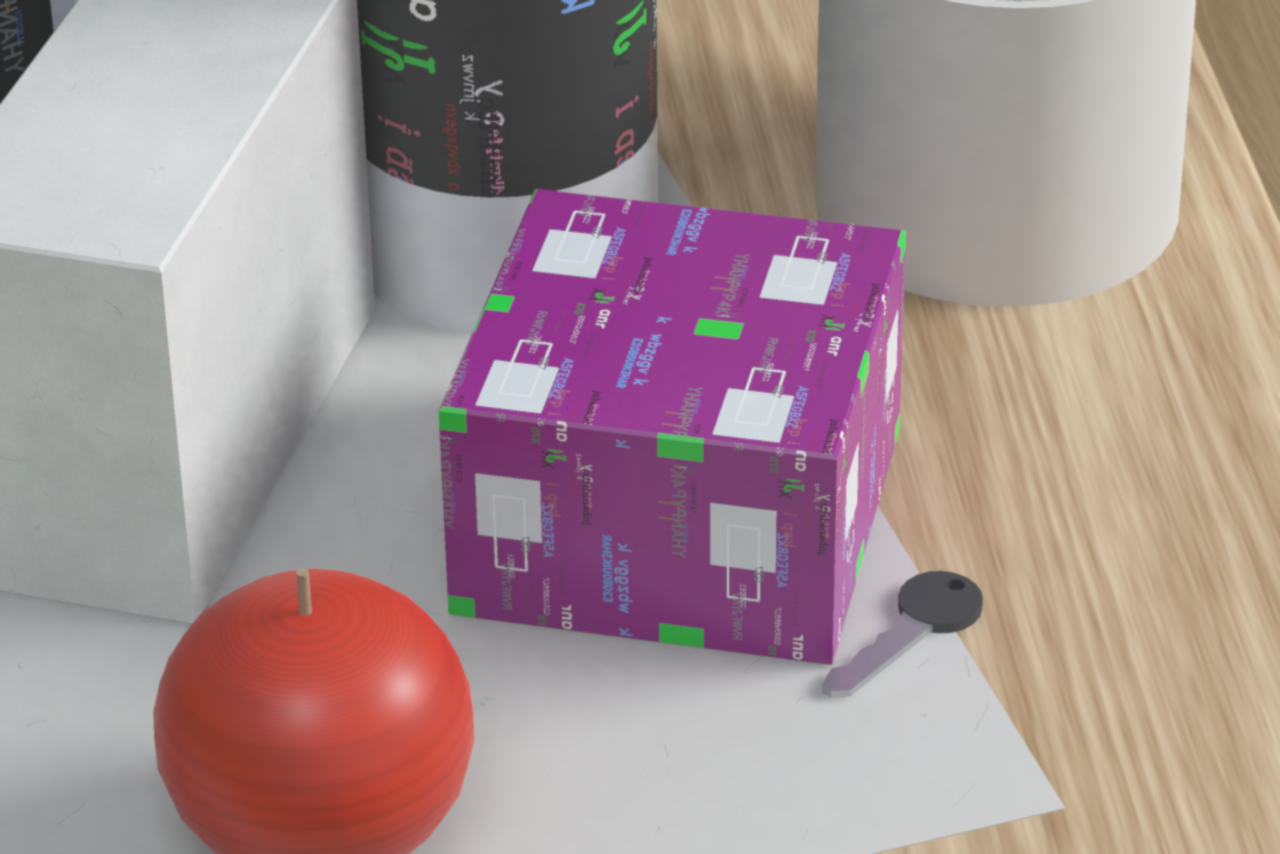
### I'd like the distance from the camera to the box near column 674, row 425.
880 millimetres, roughly.

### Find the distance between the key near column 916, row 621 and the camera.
Depth: 914 millimetres.

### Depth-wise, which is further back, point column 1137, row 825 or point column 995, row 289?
That would be point column 995, row 289.

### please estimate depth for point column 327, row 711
I'd estimate 814 millimetres.

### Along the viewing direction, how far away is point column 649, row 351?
Maybe 902 millimetres.

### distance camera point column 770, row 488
That's 880 millimetres.

